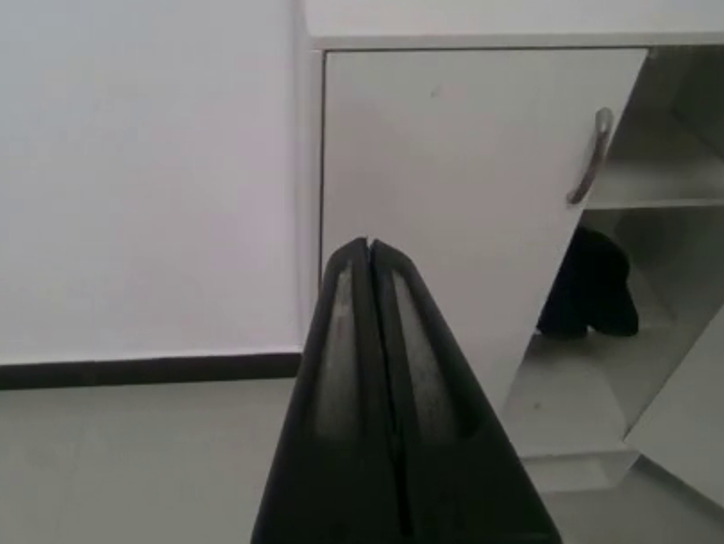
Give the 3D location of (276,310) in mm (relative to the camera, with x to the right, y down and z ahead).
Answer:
(-160, 71, 1079)

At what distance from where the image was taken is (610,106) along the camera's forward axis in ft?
1.715

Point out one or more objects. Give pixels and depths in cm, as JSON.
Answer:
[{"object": "shelf", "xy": [664, 179], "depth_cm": 72.8}]

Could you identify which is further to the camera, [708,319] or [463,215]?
[708,319]

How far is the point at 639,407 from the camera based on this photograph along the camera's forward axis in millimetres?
980

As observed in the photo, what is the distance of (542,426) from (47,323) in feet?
2.933

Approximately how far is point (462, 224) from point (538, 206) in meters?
0.077

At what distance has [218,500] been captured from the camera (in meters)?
1.027

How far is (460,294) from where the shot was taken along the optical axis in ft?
2.173

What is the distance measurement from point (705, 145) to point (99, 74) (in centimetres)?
80.0

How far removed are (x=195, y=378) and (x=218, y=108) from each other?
23.64 inches

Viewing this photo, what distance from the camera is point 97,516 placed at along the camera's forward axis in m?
0.987

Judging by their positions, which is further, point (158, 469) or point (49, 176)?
point (158, 469)

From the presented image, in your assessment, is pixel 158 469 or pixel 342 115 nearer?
pixel 342 115

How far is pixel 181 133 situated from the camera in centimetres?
80.4

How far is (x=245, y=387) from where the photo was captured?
1181mm

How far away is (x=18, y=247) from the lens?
0.903m

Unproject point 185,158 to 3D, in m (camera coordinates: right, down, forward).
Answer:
(-0.255, -0.163, 0.832)
